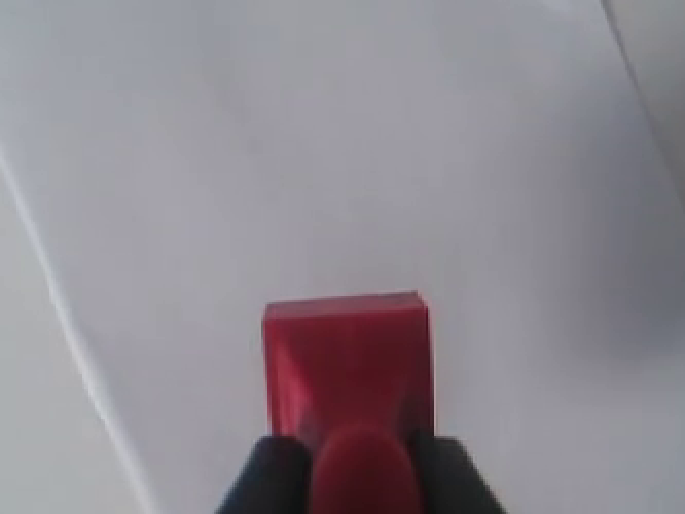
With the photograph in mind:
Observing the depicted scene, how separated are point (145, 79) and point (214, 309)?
0.130 ft

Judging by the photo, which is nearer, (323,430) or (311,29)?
(323,430)

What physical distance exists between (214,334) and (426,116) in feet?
0.166

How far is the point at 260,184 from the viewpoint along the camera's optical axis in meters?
0.166

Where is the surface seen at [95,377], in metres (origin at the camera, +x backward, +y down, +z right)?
(-0.171, 0.020, -0.041)

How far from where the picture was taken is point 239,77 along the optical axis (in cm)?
16.4

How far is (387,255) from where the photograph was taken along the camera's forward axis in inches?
6.62

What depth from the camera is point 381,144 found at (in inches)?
6.52

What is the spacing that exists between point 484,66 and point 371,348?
0.066m

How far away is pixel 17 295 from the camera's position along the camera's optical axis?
6.65 inches

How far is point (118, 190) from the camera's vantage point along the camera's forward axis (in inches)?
6.55

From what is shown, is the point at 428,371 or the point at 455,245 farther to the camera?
the point at 455,245

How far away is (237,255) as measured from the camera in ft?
0.551

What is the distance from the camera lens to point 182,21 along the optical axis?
163mm

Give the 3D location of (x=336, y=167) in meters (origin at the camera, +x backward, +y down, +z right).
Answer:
(-0.166, -0.015, -0.001)

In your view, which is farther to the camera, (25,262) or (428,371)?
(25,262)

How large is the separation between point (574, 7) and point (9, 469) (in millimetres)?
121
